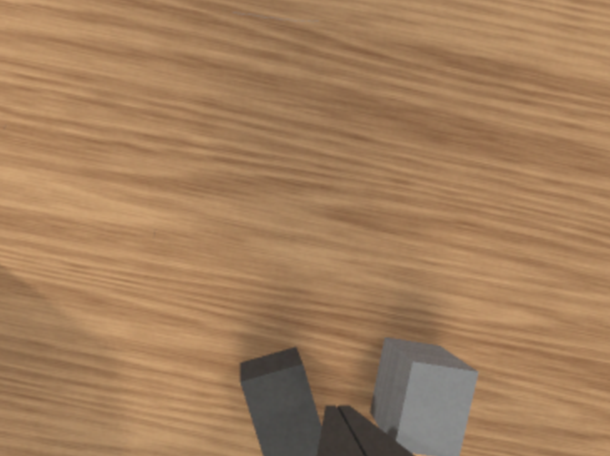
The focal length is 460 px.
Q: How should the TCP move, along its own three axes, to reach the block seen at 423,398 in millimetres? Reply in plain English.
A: Relative to the jaws and in their own frame, the block seen at 423,398 is 33 millimeters right, 7 millimeters up and 2 millimeters forward.
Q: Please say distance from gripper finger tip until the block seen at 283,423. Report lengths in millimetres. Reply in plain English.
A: Distance from the fingertips to the block seen at 283,423: 24 millimeters.
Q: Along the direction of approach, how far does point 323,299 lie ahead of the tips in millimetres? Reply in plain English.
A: The approach-axis offset between the TCP and point 323,299 is 35 millimeters.
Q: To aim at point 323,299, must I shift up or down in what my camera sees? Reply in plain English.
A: In the wrist camera frame, the gripper points at point 323,299 by going up.
